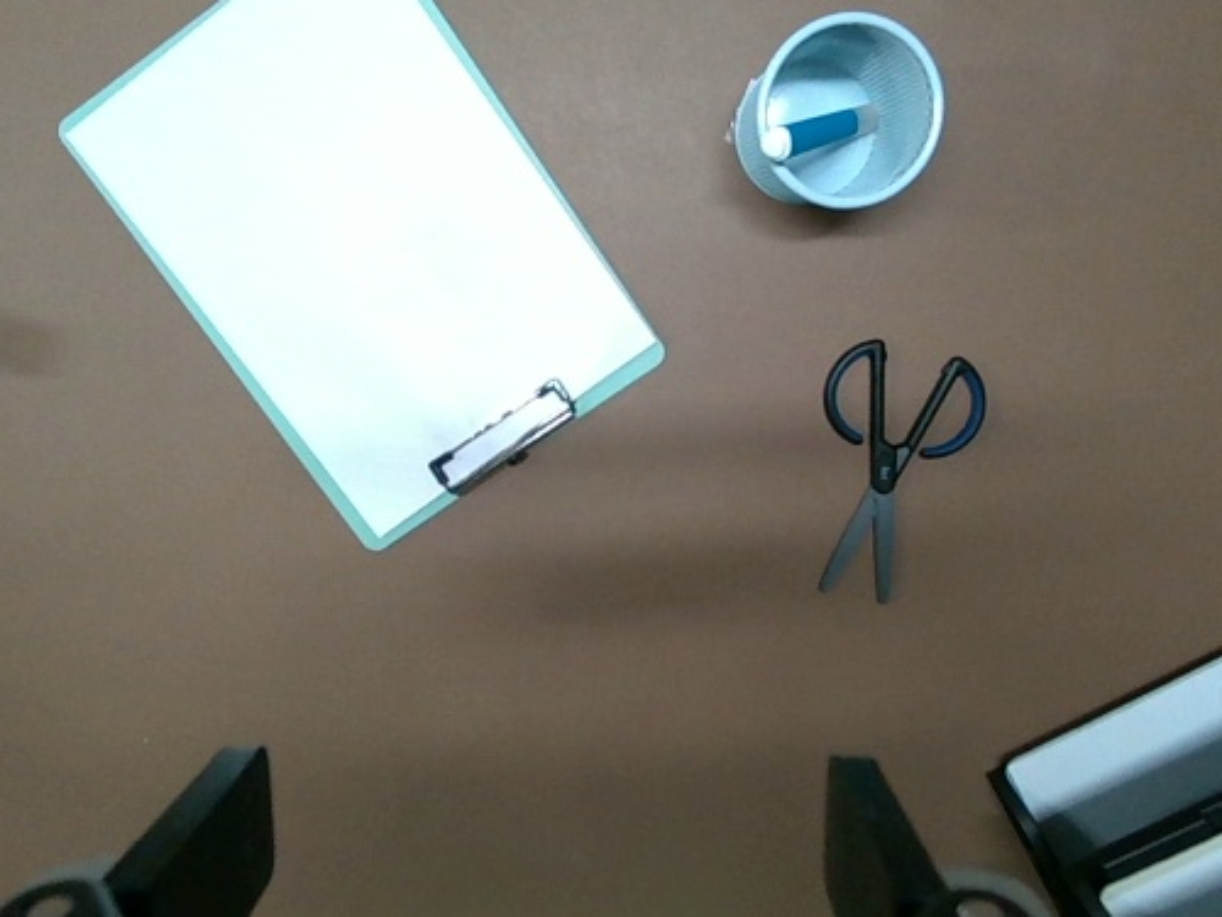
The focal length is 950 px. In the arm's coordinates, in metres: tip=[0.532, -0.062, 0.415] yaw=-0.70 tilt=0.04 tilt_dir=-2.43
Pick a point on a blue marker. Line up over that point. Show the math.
Blue marker: pixel (822, 130)
Spot straight below the gripper: (599, 428)
Error right in the picture ≈ 0.121 m
Error up in the picture ≈ 0.166 m
Picture right, in the arm's axes = (cos(yaw), sin(yaw)) = (cos(-0.70), sin(-0.70)) = (0.765, -0.644)
Picture up, in the arm's axes = (-sin(yaw), cos(yaw)) = (0.644, 0.765)
Move = error right × picture right + error up × picture up = 0.121 × (0.765, -0.644) + 0.166 × (0.644, 0.765) = (0.199, 0.049) m
New position = tip + move = (0.532, -0.062) + (0.199, 0.049) = (0.731, -0.013) m
Length of the move = √(0.199² + 0.049²) = 0.205 m
Lined up already (within 0.02 m)? 0.205 ≥ 0.02, so no
